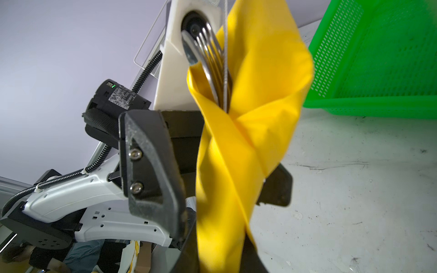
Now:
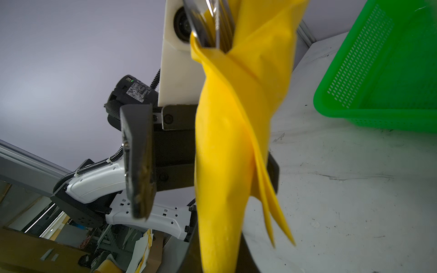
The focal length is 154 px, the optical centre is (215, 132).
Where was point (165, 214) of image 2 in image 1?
[147, 221]
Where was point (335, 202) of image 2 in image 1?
[316, 192]
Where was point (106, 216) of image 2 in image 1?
[76, 233]
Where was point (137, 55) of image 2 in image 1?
[101, 50]
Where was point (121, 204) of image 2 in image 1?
[94, 217]
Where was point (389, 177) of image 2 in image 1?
[364, 164]
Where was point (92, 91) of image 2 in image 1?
[51, 94]
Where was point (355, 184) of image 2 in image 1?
[334, 173]
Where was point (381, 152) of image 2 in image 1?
[356, 139]
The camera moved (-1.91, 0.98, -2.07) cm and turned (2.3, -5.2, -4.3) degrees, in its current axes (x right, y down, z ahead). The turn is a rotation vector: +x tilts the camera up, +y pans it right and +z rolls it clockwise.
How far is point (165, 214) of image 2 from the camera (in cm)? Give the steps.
Match in image 1: (147, 221)
Lens distortion: small, but non-square pixels can throw off triangulation
Estimated depth: about 39.3 cm
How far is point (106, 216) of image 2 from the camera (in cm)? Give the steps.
Match in image 1: (76, 233)
Lens distortion: small, but non-square pixels can throw off triangulation
Estimated depth: about 34.6 cm
